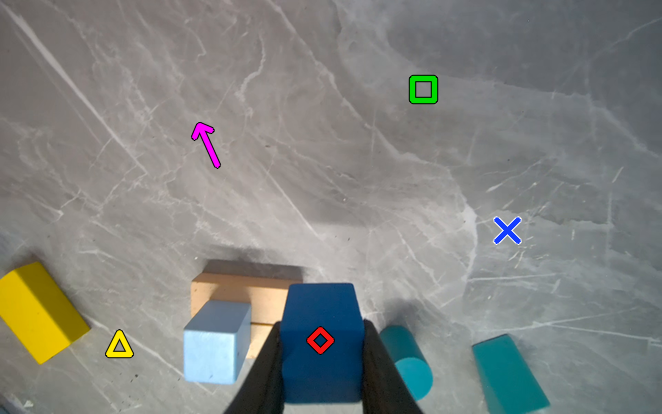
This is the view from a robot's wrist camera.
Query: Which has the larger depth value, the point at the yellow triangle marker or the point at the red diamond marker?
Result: point at the yellow triangle marker
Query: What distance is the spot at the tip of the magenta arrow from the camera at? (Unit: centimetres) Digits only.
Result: 15.9
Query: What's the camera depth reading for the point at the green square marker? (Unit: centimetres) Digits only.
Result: 15.5
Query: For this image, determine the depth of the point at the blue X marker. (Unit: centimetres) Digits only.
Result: 16.7
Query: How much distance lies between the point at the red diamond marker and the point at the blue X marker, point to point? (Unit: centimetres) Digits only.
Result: 16.0
